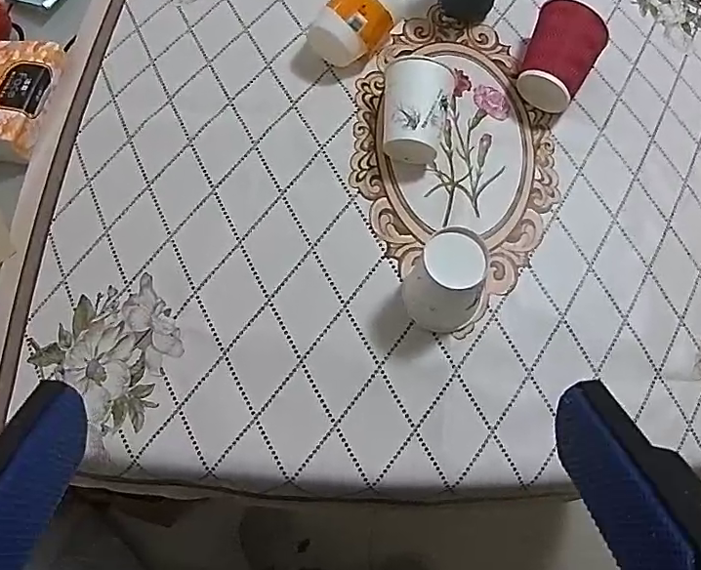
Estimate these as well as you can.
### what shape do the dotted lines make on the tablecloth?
diamonds

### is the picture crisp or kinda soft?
it's a bit soft and grainy, without much fine detail.

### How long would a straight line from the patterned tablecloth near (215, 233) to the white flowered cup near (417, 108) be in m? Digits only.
0.227

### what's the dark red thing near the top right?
a paper cup

